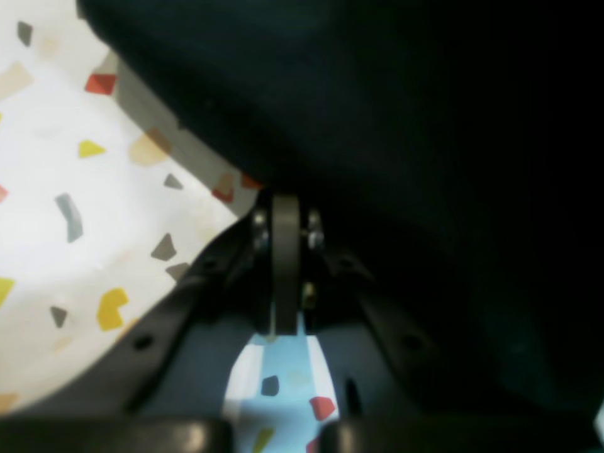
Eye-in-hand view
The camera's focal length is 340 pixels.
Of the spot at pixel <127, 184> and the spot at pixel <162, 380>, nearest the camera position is the spot at pixel <162, 380>.
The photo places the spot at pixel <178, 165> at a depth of 11.0 centimeters.
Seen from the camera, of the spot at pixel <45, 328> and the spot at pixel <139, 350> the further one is the spot at pixel <45, 328>.
